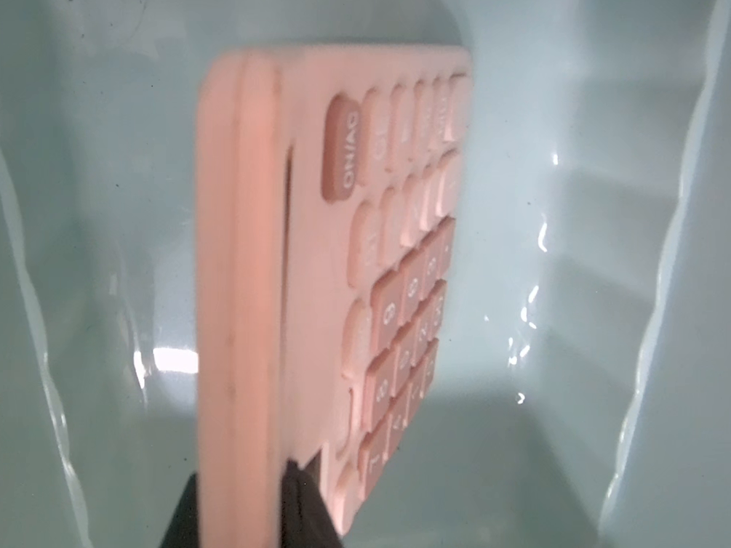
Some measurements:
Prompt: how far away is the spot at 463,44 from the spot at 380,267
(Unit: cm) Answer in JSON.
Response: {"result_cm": 9.0}

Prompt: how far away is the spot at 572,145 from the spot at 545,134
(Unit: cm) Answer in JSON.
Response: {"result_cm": 1.1}

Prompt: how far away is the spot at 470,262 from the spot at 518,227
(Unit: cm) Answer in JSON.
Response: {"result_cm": 2.1}

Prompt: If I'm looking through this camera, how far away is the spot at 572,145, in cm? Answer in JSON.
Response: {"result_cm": 19.0}

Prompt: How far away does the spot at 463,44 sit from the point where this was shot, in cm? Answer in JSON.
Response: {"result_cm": 16.4}

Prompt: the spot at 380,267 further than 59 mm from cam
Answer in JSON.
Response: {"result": true}

